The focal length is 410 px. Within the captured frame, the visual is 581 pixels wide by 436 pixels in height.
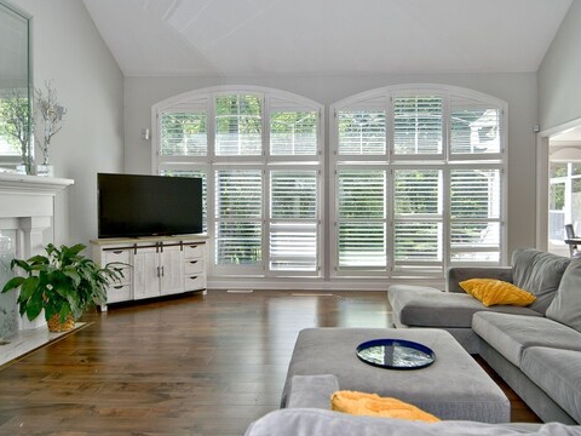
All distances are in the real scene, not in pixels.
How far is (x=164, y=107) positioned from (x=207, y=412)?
16.0ft

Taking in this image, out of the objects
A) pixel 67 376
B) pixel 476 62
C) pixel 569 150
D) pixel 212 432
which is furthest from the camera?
pixel 569 150

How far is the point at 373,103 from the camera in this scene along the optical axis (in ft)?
19.3

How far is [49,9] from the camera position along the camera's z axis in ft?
15.1

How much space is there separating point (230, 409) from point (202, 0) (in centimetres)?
465

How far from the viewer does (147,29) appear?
18.1 feet

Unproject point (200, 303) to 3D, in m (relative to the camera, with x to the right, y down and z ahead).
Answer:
(-1.13, 1.08, 5.25)

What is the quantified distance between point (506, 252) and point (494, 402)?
4497mm

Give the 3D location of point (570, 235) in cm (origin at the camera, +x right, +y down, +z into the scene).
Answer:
(531, 33, 745)

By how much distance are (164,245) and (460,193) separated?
164 inches

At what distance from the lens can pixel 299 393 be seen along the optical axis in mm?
1359

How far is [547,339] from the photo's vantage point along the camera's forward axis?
2.43 meters

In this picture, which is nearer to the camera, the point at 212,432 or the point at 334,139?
the point at 212,432

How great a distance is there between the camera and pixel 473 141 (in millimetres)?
5735

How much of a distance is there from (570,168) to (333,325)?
7743mm

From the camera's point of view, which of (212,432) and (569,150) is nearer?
(212,432)

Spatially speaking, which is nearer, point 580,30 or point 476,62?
point 580,30

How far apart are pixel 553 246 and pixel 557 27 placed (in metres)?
5.43

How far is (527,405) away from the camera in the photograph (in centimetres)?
239

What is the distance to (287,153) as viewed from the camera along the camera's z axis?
6.01 meters

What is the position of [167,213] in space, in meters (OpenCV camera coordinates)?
(-1.64, -0.06, 5.62)

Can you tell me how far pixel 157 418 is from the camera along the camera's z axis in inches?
96.4

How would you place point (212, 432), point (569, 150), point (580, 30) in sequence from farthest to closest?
point (569, 150) → point (580, 30) → point (212, 432)
